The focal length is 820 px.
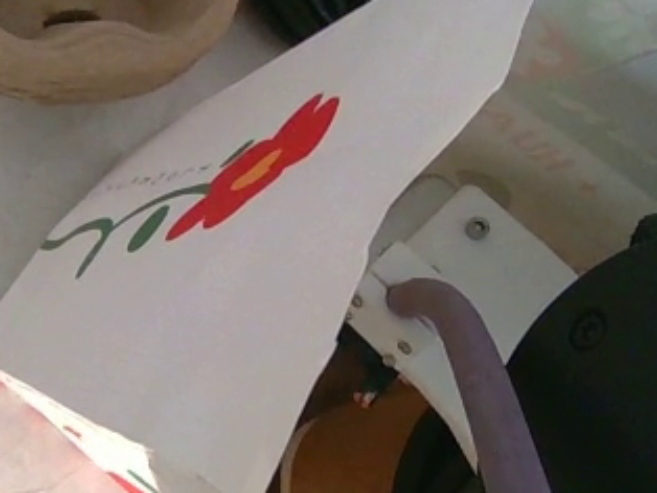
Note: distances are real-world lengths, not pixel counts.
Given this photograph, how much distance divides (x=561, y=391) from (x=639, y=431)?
0.01m

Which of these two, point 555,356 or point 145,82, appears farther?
point 145,82

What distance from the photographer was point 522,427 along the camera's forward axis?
0.392ft

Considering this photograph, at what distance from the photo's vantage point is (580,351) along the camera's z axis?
123mm

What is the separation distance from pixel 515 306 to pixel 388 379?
35 mm

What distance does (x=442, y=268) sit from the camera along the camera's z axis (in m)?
0.20

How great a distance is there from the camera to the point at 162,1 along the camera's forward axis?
30.3 centimetres

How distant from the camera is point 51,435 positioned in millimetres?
320

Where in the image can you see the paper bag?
(250,245)

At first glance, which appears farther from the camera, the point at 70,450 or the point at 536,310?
the point at 70,450

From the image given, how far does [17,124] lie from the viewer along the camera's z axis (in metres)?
0.33

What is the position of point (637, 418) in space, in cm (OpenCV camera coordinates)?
(3.9, 2.2, 11.1)

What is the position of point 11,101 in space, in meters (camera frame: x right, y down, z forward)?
(-0.130, -0.060, 0.325)

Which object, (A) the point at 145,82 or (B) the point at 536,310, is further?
(A) the point at 145,82

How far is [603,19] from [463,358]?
7.6 cm

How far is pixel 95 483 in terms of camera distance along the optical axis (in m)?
0.33

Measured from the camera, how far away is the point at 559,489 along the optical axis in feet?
0.38
